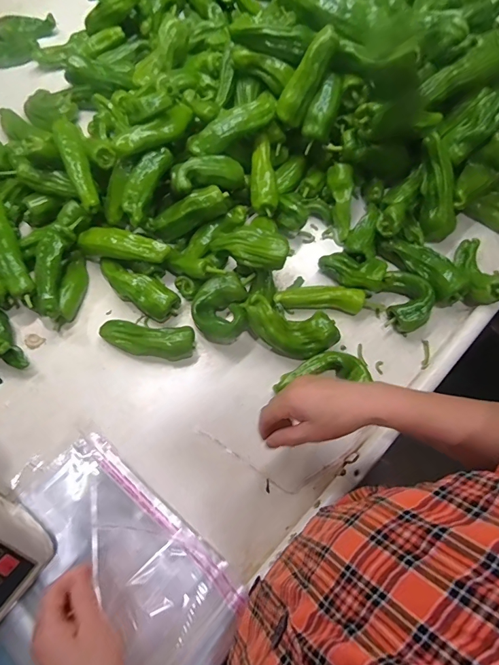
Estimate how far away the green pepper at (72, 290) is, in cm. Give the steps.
Edges: (76, 253), (60, 328)
Physical size ≈ 10.8 cm
Apparent size = √((76 - 60)² + (328 - 253)²) = 77 px
Focal length ≈ 390 px
Distance = focal length · physical size / apparent size = 390 · 10.8 / 77 = 54.7 cm
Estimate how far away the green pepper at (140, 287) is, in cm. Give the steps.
Edges: (100, 261), (176, 314)
Physical size ≈ 12.8 cm
Apparent size = √((176 - 100)² + (314 - 261)²) = 93 px
Distance = focal length · physical size / apparent size = 390 · 12.8 / 93 = 53.7 cm
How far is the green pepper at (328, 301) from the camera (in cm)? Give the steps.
Edges: (273, 299), (384, 307)
Physical size ≈ 15.9 cm
Apparent size = √((384 - 273)² + (307 - 299)²) = 111 px
Distance = focal length · physical size / apparent size = 390 · 15.9 / 111 = 55.9 cm
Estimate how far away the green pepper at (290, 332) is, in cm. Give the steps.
Edges: (246, 313), (339, 340)
Physical size ≈ 13.0 cm
Apparent size = √((339 - 246)² + (340 - 313)²) = 97 px
Distance = focal length · physical size / apparent size = 390 · 13.0 / 97 = 52.3 cm
